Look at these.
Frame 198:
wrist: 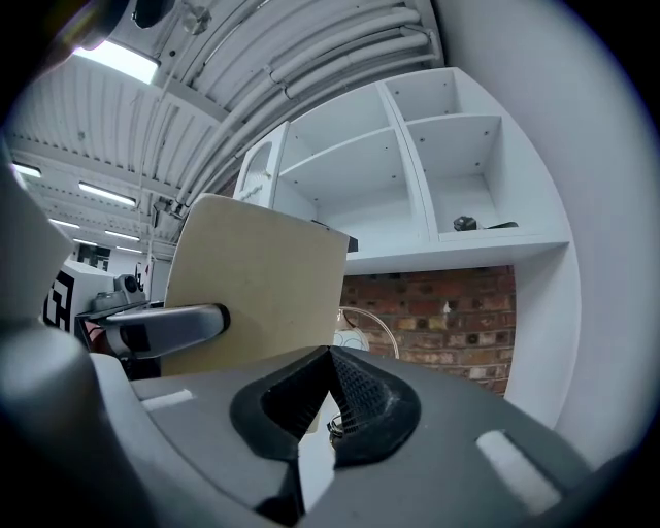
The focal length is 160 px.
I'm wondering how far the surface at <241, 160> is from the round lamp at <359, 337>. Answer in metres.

2.101 m

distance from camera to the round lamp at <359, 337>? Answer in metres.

0.328 m

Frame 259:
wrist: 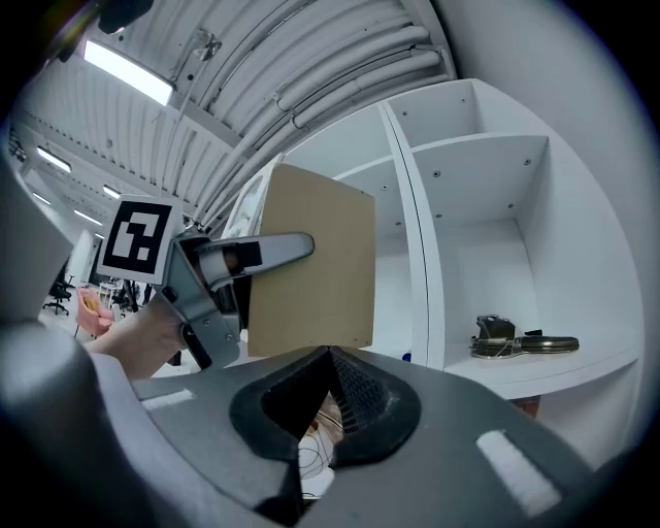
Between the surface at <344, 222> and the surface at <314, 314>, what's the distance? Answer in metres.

0.119 m

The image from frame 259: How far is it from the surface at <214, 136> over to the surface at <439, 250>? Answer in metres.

1.939 m

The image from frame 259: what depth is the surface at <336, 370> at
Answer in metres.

0.093 m

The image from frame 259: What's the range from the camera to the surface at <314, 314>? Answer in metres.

0.167 m

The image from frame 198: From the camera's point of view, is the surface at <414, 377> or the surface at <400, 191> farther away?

the surface at <400, 191>

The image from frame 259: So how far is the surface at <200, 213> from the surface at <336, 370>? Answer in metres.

2.947 m

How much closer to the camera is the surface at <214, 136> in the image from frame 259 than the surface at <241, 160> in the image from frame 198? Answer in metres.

0.439 m

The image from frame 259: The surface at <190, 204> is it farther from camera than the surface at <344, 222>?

yep

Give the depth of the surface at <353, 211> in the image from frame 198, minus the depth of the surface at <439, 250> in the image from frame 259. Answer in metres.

0.237 m

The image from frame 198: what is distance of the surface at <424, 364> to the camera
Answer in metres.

0.430 m

